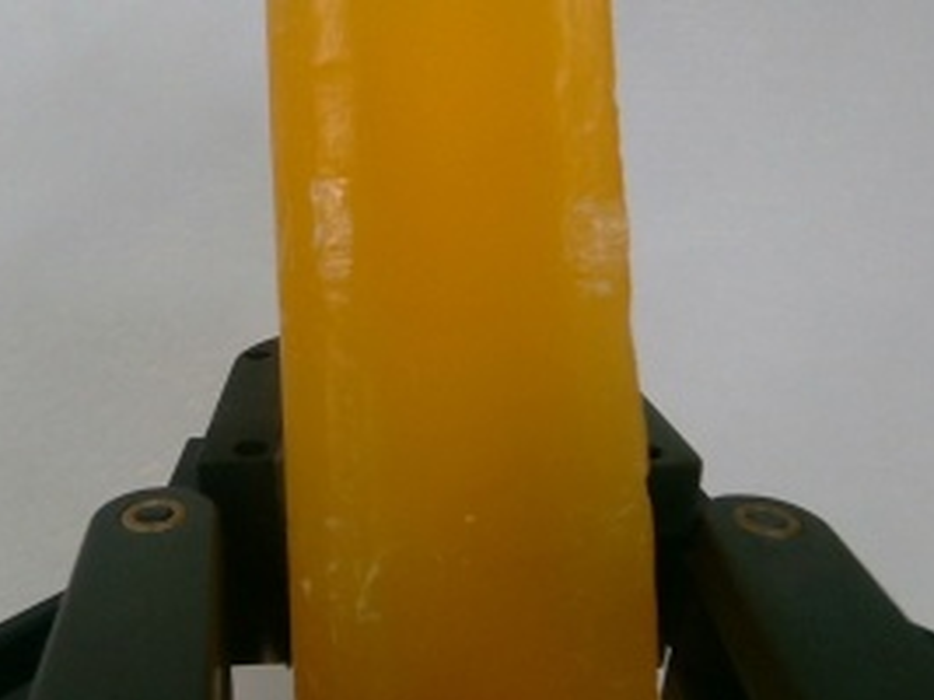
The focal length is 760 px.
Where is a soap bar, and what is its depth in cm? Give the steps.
Pixel: (473, 568)
Edges: (284, 425), (637, 411)
Apparent span = sqrt((637 - 284)^2 + (425 - 411)^2) = 353 px
Actual span ≈ 3.5 cm
Distance from the camera = focal length * actual span / apparent span = 760 * 3.5 / 353 = 7.5 cm
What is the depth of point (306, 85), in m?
0.076
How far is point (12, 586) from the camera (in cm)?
16.4
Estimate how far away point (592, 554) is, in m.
0.073
